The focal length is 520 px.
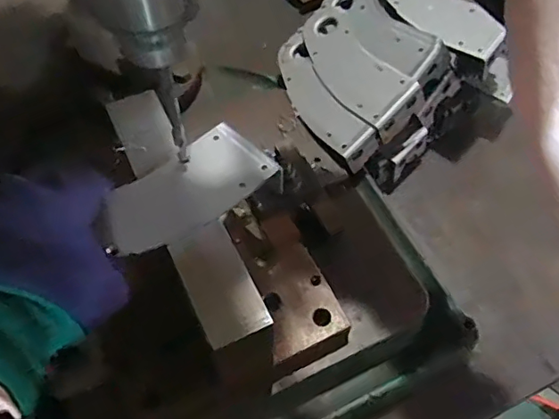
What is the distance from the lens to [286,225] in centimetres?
45.8

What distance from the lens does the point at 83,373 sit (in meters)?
0.408

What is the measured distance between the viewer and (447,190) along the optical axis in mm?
582

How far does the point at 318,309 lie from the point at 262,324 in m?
0.113

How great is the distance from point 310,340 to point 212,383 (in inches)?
4.01

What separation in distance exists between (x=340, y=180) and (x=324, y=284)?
12.9 centimetres

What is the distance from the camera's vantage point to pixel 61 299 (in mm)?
291

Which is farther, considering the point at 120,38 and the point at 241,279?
the point at 241,279

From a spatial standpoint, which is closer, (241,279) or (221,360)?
(241,279)

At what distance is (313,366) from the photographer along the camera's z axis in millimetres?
411

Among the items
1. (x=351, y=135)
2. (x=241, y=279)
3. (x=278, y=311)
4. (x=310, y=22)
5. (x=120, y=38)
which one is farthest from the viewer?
(x=310, y=22)

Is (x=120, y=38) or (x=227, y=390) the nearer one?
(x=120, y=38)

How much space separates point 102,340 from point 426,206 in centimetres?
35.7

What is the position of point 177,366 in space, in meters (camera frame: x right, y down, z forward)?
(-0.086, 0.133, 0.441)

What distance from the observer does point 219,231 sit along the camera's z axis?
35.0cm

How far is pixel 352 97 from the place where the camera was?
0.538 m

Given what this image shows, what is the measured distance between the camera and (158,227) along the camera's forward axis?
0.348 m

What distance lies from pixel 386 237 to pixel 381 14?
0.256 meters

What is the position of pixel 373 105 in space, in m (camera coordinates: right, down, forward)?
(0.094, -0.104, 0.522)

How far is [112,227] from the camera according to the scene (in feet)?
1.131

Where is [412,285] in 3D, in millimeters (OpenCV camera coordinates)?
(120, 69, 469)

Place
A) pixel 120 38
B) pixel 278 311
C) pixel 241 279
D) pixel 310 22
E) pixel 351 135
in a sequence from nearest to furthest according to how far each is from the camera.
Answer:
pixel 120 38, pixel 241 279, pixel 278 311, pixel 351 135, pixel 310 22

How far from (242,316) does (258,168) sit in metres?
0.110
